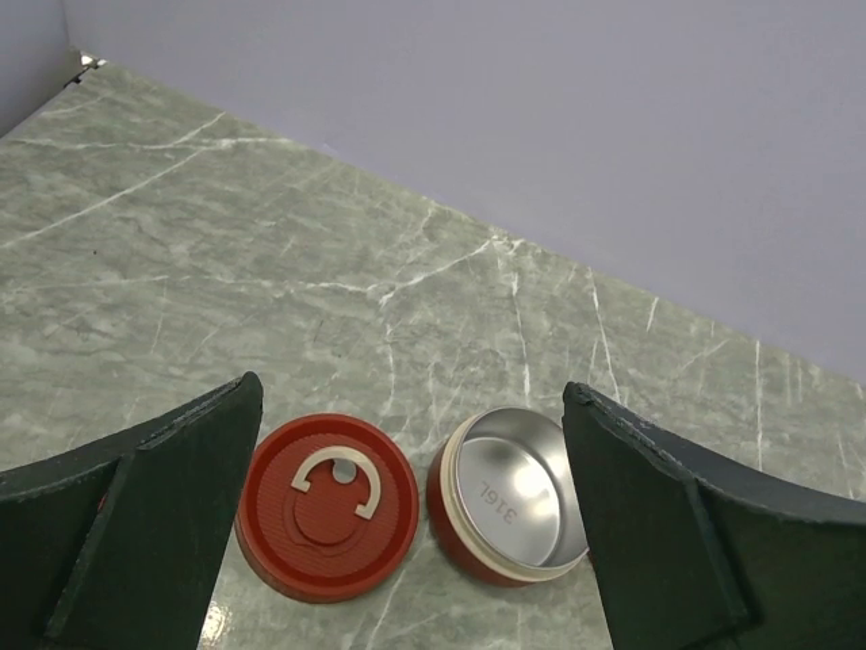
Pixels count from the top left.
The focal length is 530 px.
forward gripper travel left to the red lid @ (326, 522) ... 3 centimetres
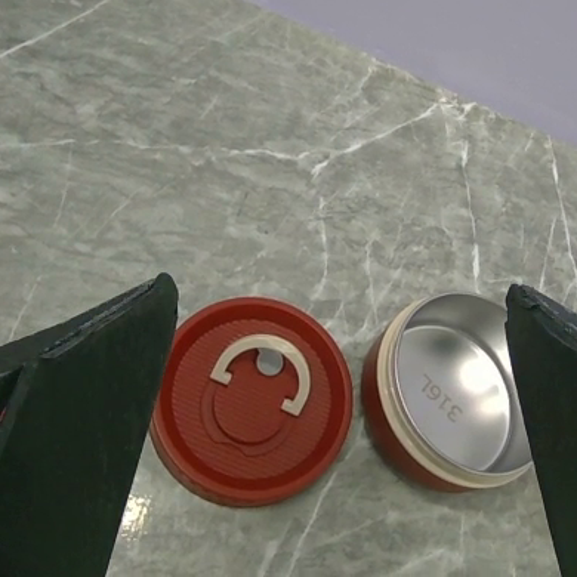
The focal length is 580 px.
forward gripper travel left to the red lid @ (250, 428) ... 3 centimetres
